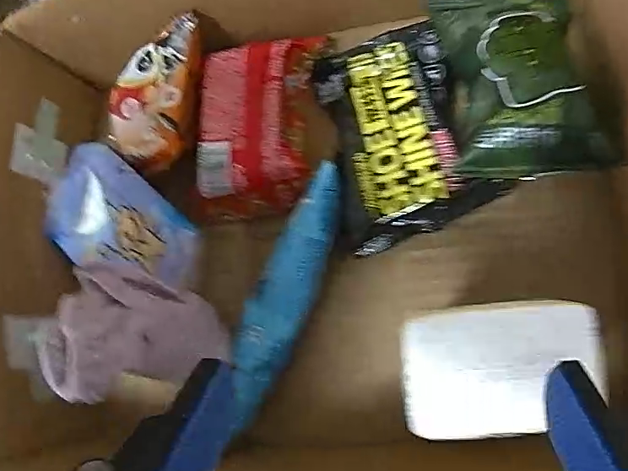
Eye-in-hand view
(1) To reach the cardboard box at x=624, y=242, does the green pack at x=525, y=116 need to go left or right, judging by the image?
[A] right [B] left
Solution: A
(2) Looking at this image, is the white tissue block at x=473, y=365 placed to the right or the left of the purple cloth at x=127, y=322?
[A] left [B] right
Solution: B
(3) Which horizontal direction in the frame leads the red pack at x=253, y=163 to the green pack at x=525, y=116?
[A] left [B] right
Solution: B
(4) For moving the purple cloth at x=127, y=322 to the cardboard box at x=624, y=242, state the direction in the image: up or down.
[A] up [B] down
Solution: A
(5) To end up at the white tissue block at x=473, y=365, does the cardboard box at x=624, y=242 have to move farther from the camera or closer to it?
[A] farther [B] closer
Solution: B
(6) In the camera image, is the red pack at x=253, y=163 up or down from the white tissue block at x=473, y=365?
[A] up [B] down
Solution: A
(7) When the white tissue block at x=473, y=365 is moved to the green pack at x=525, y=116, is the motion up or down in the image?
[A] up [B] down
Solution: A
